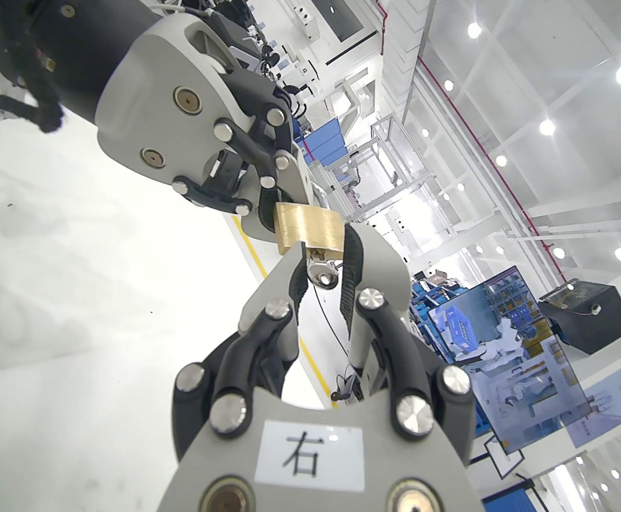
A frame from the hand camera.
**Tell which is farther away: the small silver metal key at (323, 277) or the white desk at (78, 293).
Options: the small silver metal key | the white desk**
the white desk

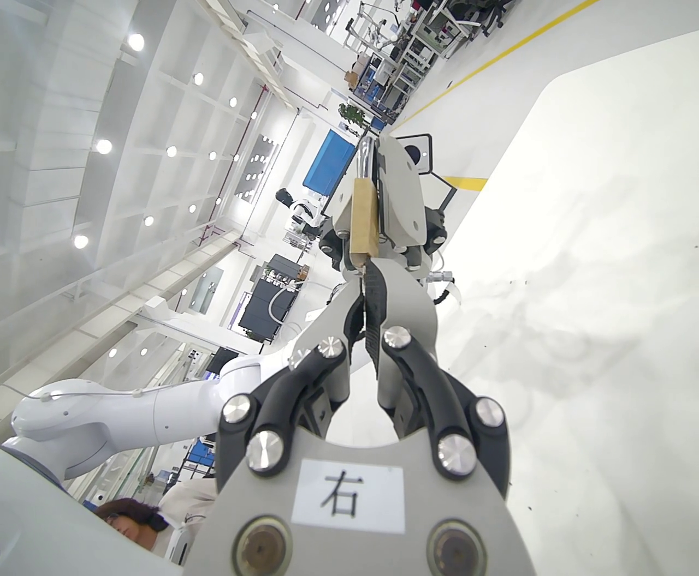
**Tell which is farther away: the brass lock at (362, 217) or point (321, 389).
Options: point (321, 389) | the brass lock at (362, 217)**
the brass lock at (362, 217)

